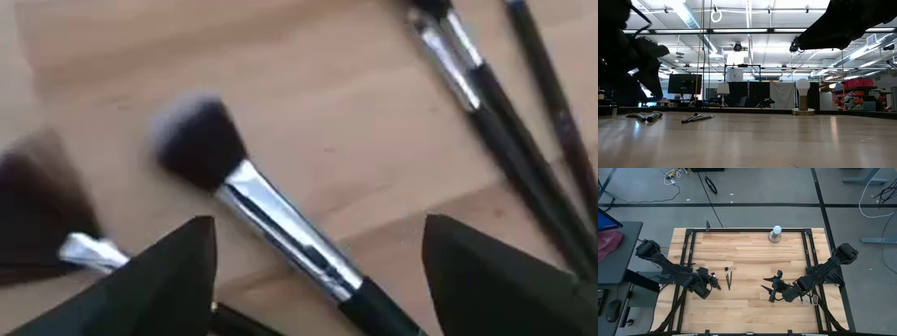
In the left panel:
**Question:** Align with the fan brush near (15, 208): left or right?
A: right
B: left
**Answer:** B

**Question:** How much lateral travel brings the tool tip in line with the fluffy pale-tipped brush near (239, 188)?
A: 0.8 in to the left
B: 0.8 in to the right
**Answer:** A

**Question:** would 0.64 in of forward travel leave the gripper short of the fluffy pale-tipped brush near (239, 188)
A: Yes
B: No
**Answer:** A

**Question:** Project the fingertip-to-fan brush near (15, 208) vector onto the approach axis: how long is it?
A: 1.5 in
B: 0.9 in
**Answer:** B

